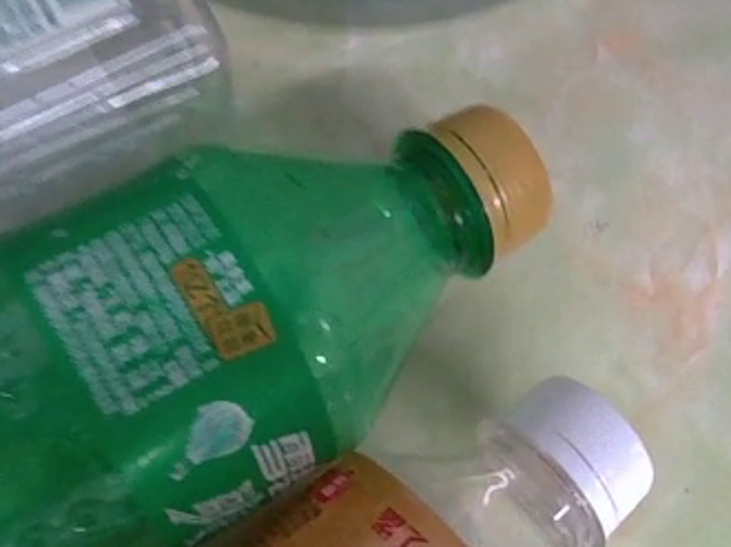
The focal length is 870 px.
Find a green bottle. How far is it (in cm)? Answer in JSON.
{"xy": [153, 357], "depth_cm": 12.2}
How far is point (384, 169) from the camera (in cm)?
16.2
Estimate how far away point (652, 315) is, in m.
0.22
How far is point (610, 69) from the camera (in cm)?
23.0
